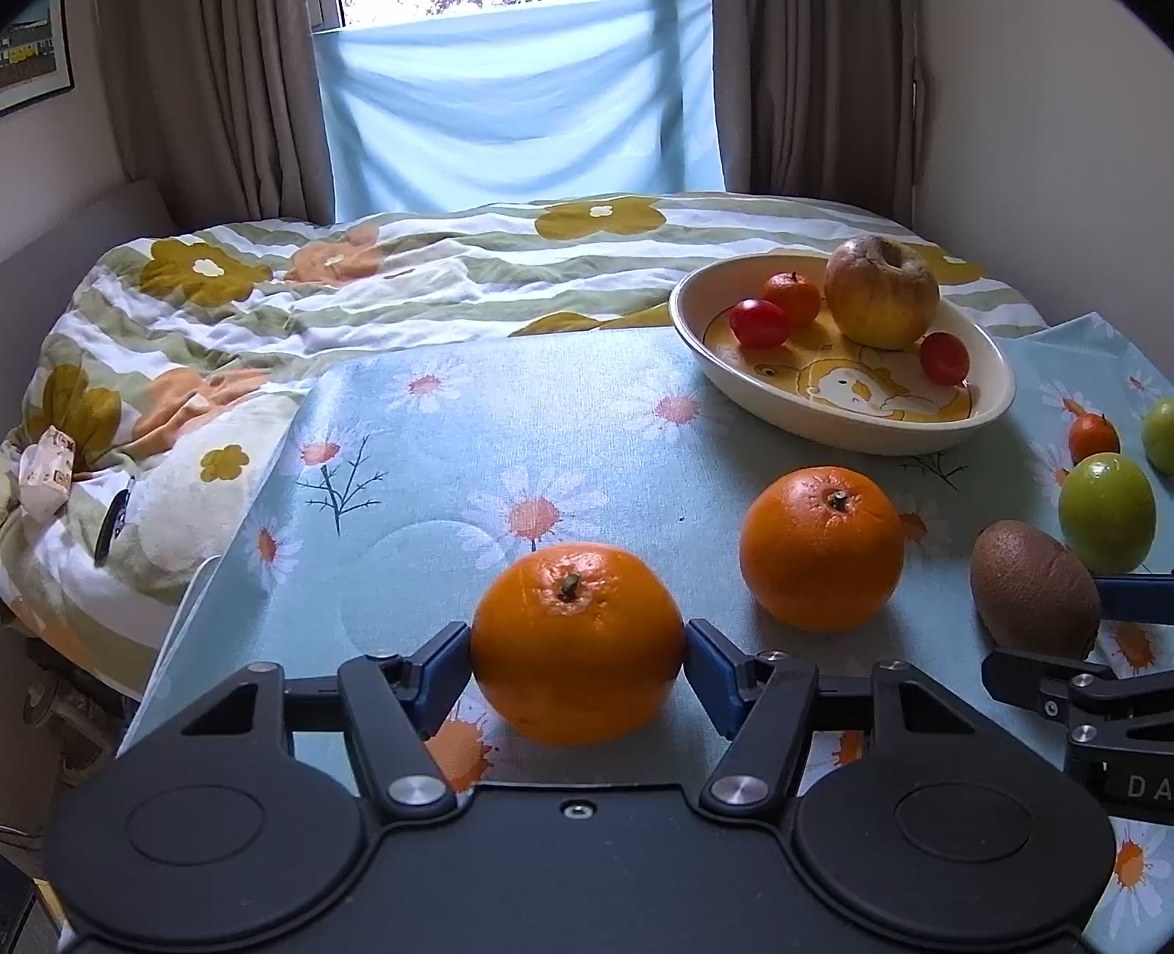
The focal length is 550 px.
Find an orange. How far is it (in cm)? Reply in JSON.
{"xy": [577, 634], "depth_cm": 12.5}
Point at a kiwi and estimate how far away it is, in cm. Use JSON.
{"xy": [1037, 601], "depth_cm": 13.5}
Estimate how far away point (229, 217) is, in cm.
114.3
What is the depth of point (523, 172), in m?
1.32
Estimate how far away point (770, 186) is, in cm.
126.7
